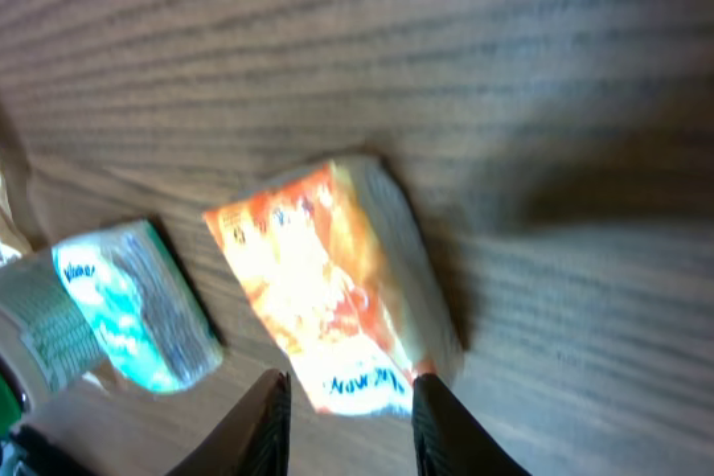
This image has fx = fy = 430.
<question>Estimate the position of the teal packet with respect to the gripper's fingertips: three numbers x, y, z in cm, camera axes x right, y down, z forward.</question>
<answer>(-9.4, -1.8, 7.4)</answer>
